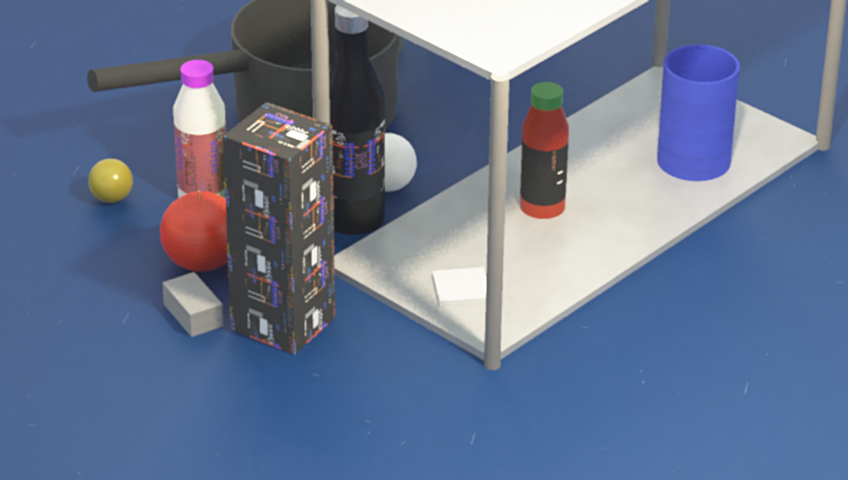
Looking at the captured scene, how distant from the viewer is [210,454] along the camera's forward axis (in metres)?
2.215

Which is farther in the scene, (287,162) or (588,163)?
(588,163)

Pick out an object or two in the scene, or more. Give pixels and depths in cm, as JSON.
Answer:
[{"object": "box", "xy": [280, 226], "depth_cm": 225.4}, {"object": "block", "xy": [193, 304], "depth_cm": 234.8}]

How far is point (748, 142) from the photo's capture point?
2.606 meters

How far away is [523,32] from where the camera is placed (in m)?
2.204

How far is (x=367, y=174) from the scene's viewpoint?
2447 mm

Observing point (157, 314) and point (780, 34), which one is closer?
point (157, 314)

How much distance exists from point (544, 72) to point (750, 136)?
9.56 inches

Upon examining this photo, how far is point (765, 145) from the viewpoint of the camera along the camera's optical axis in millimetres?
2602

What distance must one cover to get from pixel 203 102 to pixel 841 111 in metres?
0.673

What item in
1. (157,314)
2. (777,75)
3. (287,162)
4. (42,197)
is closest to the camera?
(287,162)

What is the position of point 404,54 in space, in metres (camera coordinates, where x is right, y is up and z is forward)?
(-0.021, 0.197, 2.757)

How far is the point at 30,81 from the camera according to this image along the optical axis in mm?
2707

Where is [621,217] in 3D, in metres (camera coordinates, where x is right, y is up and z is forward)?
(0.190, 0.022, 2.496)

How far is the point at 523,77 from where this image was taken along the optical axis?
2.721m

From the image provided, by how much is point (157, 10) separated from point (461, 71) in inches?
13.86

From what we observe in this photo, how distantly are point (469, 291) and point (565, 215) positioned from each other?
0.537 feet

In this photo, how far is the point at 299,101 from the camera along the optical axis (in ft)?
8.430
